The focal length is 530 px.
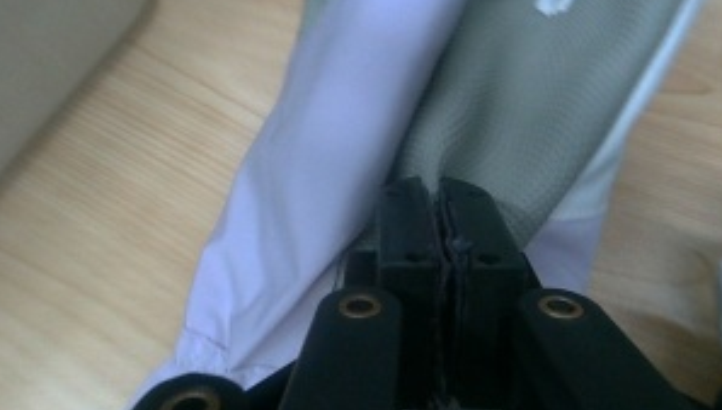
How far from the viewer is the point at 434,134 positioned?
5.35 inches

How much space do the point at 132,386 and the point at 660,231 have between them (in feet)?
0.55

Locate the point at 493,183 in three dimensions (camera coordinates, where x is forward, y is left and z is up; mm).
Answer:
(136, -35, 6)

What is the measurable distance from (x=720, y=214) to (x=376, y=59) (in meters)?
0.12

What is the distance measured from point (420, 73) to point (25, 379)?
0.15m

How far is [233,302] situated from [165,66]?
122mm

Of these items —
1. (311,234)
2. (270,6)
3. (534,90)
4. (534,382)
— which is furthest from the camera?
(270,6)

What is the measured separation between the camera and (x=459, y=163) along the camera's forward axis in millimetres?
138

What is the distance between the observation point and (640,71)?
14.4cm

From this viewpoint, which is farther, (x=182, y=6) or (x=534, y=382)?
(x=182, y=6)

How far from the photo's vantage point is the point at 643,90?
0.15m

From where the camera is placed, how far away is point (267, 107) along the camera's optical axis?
0.20 metres

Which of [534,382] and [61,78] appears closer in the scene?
[534,382]

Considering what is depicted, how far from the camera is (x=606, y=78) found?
141mm

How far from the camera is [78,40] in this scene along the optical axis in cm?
20.4

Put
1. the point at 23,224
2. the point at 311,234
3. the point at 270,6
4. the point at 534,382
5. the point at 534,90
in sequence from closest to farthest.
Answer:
1. the point at 534,382
2. the point at 311,234
3. the point at 534,90
4. the point at 23,224
5. the point at 270,6

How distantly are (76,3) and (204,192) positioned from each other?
0.282 ft

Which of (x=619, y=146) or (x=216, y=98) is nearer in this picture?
(x=619, y=146)

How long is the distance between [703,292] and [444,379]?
0.11m

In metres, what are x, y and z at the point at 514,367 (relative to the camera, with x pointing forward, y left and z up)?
(0.076, -0.022, -0.024)

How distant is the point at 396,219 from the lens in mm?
95

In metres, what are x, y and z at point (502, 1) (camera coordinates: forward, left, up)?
(0.159, -0.044, 0.062)

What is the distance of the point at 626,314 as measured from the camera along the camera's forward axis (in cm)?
14.8
